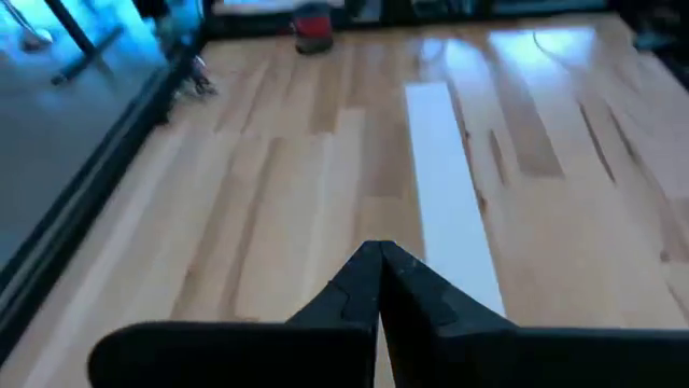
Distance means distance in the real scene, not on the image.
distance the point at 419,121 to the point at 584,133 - 18.6 cm
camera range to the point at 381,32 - 58.9 cm
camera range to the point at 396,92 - 48.3 cm
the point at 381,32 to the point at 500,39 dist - 18.9 cm
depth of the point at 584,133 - 39.4 cm
